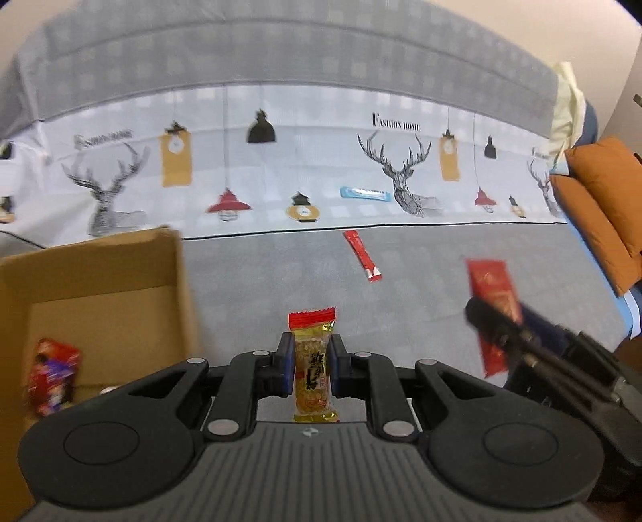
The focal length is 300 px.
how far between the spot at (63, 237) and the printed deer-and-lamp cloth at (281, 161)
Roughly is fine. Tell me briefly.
Looks like 447 mm.
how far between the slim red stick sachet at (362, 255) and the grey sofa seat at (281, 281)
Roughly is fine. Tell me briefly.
Looks like 147 mm.
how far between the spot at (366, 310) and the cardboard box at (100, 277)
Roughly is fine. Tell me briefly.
Looks like 381 mm.
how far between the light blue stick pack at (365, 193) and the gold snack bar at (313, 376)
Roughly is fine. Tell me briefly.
Looks like 523 mm.
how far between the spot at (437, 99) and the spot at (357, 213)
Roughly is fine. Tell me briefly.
Looks like 363 mm.
